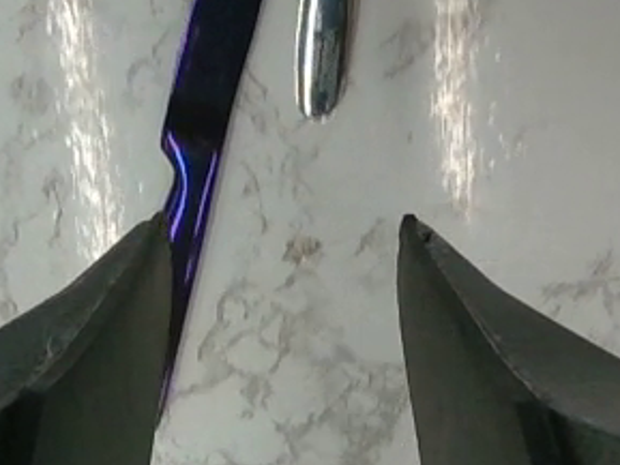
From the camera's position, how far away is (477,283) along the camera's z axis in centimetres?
11.4

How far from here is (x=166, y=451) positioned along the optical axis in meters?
0.302

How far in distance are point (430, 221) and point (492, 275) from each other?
0.087 feet

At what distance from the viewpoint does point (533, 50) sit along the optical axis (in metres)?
0.237

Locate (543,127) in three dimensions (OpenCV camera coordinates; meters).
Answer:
(0.069, -0.031, 0.246)

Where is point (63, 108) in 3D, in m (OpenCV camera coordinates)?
(-0.075, -0.038, 0.251)

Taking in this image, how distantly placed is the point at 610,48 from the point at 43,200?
0.177 metres

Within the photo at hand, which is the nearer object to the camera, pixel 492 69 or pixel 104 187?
pixel 492 69

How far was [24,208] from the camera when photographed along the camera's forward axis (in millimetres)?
266

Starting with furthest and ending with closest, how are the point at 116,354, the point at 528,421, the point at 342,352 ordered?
1. the point at 342,352
2. the point at 116,354
3. the point at 528,421

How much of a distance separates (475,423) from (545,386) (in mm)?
13

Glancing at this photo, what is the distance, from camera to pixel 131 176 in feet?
0.852

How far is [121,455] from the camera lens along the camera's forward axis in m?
0.111

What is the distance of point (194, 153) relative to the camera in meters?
0.253

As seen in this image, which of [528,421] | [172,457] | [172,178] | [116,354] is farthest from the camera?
[172,457]

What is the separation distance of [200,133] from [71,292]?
0.472 ft

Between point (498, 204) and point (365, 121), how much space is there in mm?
48

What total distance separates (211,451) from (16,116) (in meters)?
0.132

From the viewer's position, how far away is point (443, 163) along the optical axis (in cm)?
25.3

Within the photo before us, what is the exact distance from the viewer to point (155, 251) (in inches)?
5.50

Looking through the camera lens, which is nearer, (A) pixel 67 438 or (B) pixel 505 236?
(A) pixel 67 438

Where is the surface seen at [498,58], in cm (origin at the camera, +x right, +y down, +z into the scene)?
(5.4, -5.0, 23.8)

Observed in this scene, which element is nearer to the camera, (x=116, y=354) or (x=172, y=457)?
(x=116, y=354)
